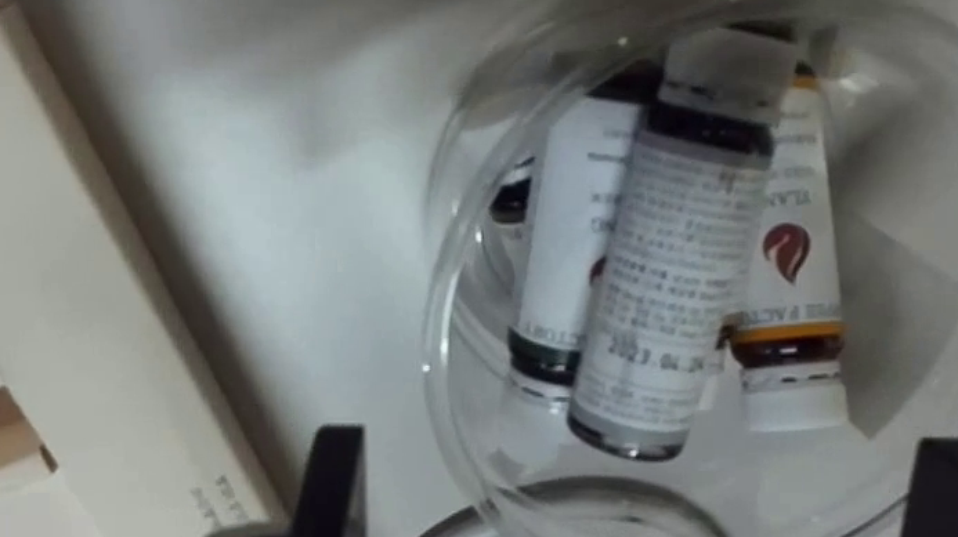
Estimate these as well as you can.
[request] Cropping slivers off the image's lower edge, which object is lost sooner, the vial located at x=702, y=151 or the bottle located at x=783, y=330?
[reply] The bottle
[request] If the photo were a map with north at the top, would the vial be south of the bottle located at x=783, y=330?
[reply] No
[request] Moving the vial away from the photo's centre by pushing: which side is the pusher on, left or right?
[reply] Left
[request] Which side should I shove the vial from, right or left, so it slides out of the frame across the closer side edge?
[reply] Left
